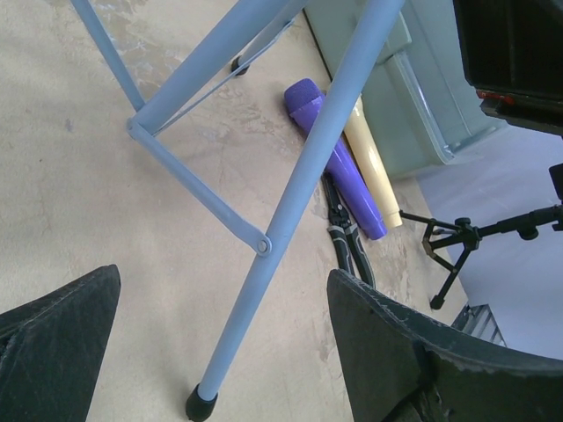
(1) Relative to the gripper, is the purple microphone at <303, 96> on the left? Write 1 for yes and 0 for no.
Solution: 0
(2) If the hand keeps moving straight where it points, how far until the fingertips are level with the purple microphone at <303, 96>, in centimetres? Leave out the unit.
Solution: 34.2
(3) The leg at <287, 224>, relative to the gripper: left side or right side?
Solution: right
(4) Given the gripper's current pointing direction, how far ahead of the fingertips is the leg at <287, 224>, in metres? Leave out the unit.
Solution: 0.045
